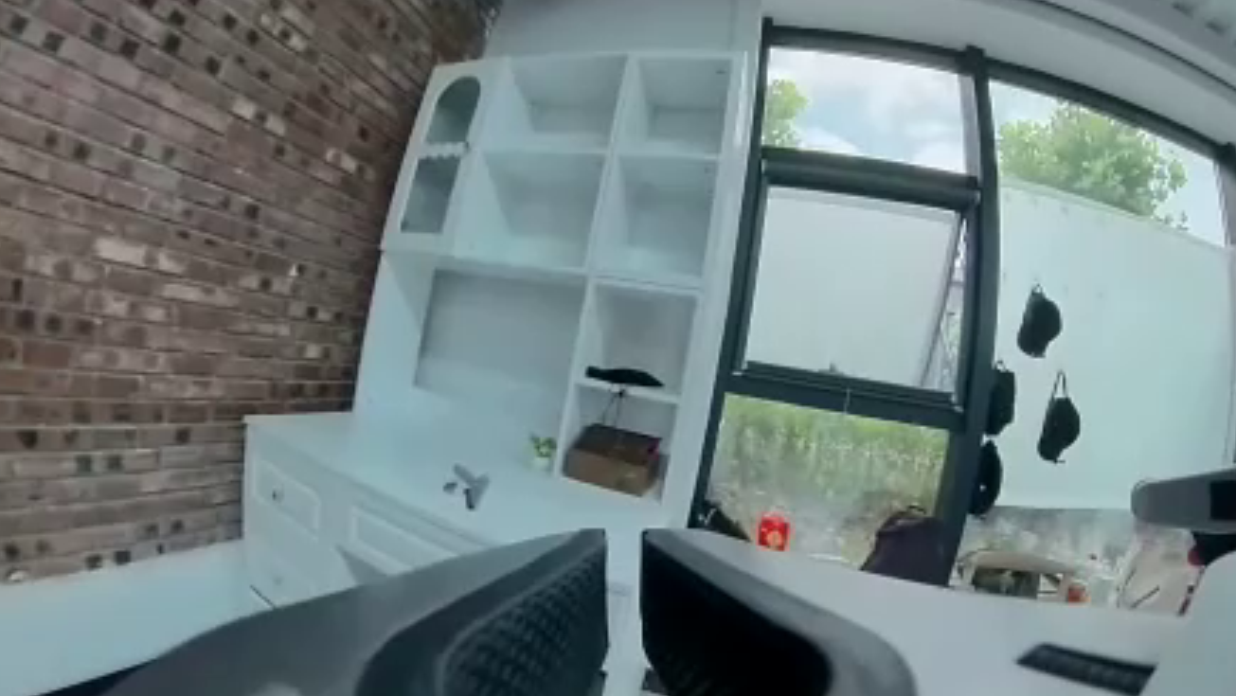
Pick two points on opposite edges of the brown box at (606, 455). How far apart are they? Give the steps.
Actual size ≈ 21.1 cm
Opposite edges: (571, 446), (659, 470)
Size in the image = √((659 − 571)² + (470 − 446)²) = 91 px
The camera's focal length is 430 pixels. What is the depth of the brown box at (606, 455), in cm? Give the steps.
Depth = focal length × actual size ÷ size in the image = 430 × 21.1 ÷ 91 = 99.7 cm
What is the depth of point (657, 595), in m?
0.092
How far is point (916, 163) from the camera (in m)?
1.446
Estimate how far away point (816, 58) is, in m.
1.594
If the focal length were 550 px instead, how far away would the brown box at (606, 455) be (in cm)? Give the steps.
Depth = focal length × actual size ÷ size in the image = 550 × 21.1 ÷ 91 = 127.5 cm
